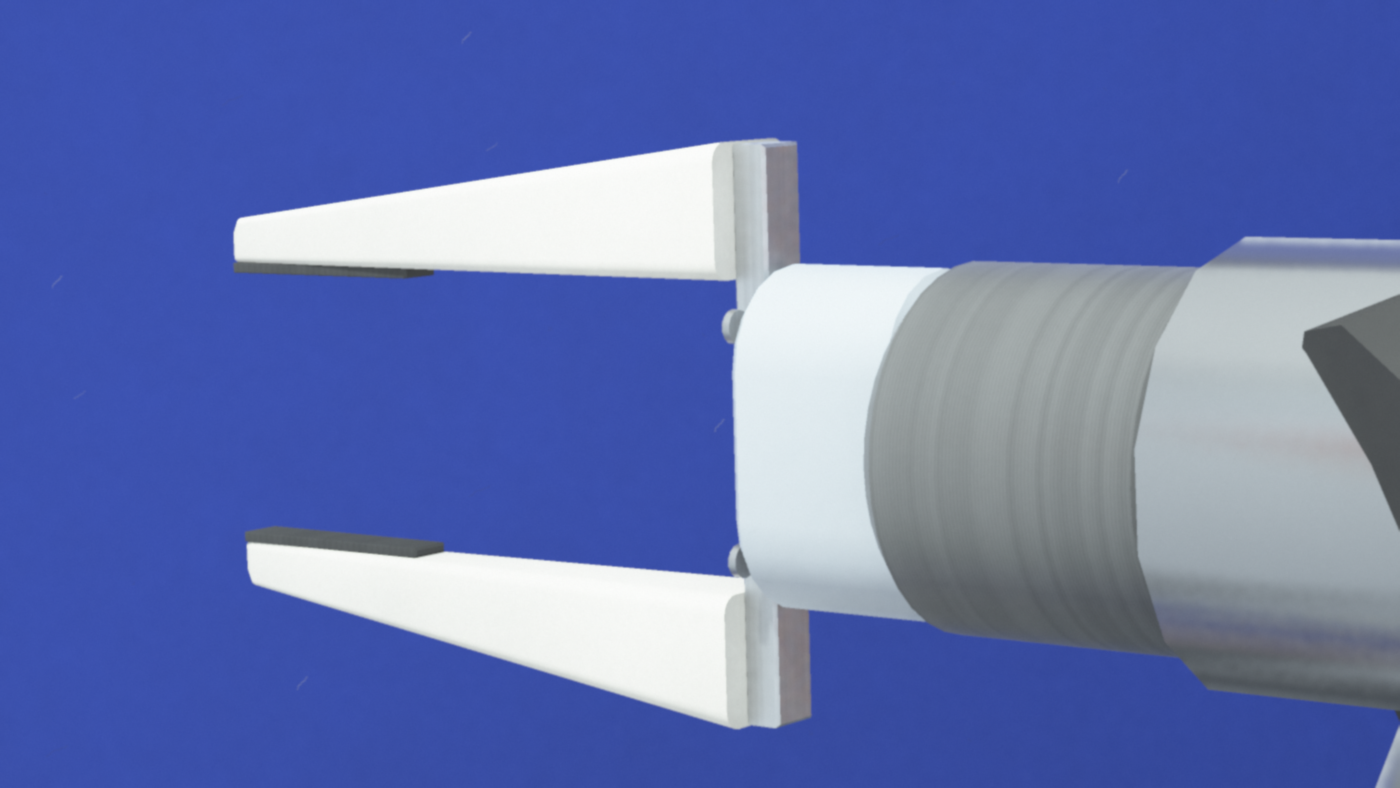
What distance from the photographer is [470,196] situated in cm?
54.6

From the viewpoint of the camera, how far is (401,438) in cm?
158.2

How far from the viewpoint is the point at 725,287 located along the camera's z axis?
1598 millimetres

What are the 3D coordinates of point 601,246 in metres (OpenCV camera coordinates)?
(-0.015, -0.022, 0.529)

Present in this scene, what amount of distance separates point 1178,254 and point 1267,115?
7.8cm

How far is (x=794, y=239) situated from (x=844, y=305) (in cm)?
2.4

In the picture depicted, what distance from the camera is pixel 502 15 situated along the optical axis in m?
1.630

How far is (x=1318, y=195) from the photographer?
160.5cm

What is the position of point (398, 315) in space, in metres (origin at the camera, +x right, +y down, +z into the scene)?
(-0.135, -0.035, 1.596)

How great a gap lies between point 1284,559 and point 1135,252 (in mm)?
1170

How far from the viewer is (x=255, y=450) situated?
62.26 inches

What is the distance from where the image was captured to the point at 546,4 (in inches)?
64.21

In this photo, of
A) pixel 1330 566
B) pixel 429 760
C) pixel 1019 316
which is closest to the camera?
pixel 1330 566

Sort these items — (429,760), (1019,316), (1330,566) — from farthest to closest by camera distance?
1. (429,760)
2. (1019,316)
3. (1330,566)

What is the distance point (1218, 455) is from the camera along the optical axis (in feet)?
1.453

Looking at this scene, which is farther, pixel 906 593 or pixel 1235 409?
pixel 906 593

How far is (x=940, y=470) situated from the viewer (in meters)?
0.474

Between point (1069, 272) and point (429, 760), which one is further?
point (429, 760)

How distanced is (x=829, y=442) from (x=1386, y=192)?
114.9 centimetres

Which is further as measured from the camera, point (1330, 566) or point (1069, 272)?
point (1069, 272)

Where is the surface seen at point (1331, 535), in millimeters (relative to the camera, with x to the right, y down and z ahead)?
(77, 17, 435)

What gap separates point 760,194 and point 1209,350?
0.089m

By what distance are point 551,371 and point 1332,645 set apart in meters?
1.156
